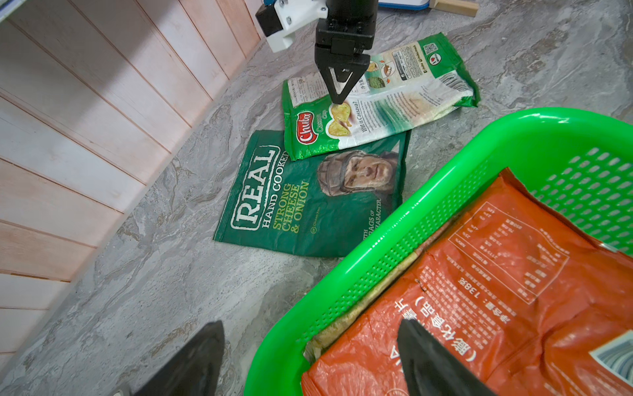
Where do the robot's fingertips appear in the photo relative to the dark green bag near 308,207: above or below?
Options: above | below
below
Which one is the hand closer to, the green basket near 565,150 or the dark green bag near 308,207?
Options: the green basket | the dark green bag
the dark green bag
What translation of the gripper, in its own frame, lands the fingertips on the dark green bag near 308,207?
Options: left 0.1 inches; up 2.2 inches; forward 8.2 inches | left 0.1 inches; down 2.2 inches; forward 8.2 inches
left 0.1 inches; down 2.2 inches; forward 8.2 inches
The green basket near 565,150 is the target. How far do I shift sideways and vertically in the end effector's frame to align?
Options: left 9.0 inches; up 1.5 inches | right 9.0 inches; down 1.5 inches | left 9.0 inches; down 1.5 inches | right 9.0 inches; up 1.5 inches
right 9.0 inches; up 1.5 inches
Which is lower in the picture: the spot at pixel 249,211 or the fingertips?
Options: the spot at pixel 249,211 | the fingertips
the fingertips
